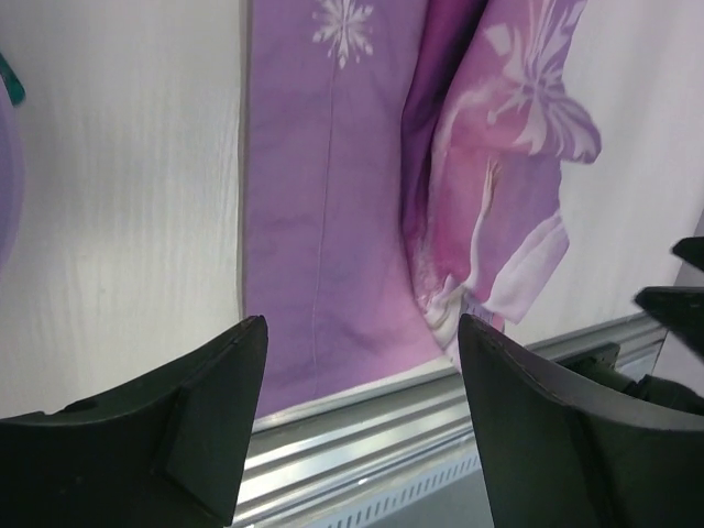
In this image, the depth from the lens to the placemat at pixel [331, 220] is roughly 11 inches.
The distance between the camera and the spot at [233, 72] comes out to 8 inches.
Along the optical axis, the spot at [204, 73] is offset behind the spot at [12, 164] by 1 inch.
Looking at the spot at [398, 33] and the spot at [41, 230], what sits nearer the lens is the spot at [41, 230].
